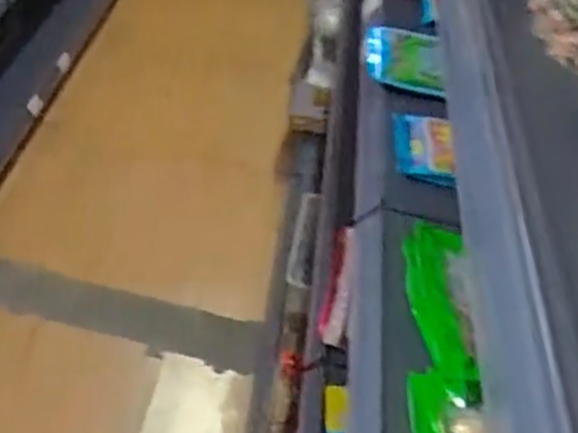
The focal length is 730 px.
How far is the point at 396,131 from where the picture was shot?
3.481ft

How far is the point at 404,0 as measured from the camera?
1.357 meters

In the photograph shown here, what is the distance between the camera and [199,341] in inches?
71.58

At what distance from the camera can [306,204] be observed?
1.790 meters

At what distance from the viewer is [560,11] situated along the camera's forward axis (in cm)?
59.2

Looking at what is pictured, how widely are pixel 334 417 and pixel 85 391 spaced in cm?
74.0

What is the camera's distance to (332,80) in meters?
2.045

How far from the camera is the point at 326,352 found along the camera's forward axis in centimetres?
116.5

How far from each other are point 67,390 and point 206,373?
1.026 feet

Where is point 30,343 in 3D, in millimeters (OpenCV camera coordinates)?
(-589, 292, 1629)

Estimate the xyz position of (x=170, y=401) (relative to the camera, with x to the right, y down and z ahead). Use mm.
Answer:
(-263, 400, 1616)

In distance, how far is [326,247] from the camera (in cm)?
153.0

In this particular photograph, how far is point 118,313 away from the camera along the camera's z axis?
1.836 meters

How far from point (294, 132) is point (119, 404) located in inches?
40.75

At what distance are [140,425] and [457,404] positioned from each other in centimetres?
98.9

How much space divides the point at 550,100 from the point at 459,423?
29.4 centimetres

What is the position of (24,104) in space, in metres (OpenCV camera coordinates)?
(-0.766, -0.321, 2.018)
